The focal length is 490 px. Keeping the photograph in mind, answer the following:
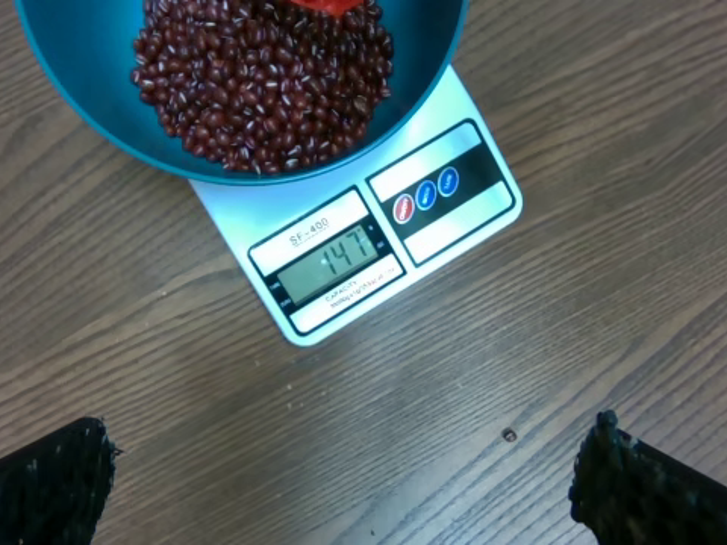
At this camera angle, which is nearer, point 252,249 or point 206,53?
point 206,53

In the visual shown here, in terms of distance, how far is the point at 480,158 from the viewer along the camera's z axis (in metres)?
0.271

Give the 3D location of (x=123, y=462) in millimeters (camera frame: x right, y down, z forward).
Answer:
(-134, 106, 270)

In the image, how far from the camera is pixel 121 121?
0.659 ft

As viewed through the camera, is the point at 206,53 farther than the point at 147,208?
No

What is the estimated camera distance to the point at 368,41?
23.7 centimetres

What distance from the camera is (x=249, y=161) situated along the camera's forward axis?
22.4 centimetres

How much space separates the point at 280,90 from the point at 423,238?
10.7 centimetres

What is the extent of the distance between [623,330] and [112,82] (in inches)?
11.94

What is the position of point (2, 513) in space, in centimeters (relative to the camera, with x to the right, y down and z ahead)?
(-5.0, 3.3, 6.6)

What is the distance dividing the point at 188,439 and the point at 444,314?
6.37 inches

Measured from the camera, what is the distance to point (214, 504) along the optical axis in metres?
0.274

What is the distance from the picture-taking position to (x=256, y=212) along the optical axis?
0.840ft

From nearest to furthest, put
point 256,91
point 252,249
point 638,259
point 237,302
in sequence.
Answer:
1. point 256,91
2. point 252,249
3. point 237,302
4. point 638,259

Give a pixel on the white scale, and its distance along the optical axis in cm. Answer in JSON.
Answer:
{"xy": [458, 214], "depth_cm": 27.2}

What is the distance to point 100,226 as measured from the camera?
0.271 metres

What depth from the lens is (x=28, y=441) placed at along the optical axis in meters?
0.265

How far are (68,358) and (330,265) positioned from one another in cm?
15.5
